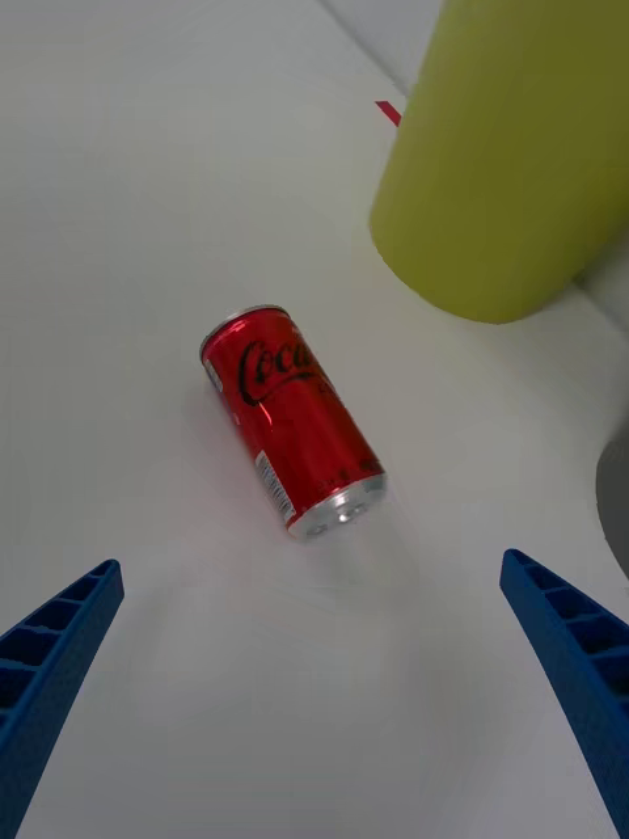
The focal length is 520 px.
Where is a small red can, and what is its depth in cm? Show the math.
Location: (291, 420)
Endpoints: (239, 314), (346, 522)
Size in the image = √((346 - 239)² + (522 - 314)²) = 234 px
Actual size ≈ 11.1 cm
Distance = focal length · actual size / size in the image = 520 · 11.1 / 234 = 24.7 cm
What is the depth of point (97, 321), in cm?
28.0
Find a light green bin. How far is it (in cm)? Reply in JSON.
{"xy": [515, 144], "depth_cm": 26.9}
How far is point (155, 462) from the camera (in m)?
0.249
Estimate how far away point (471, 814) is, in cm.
21.3
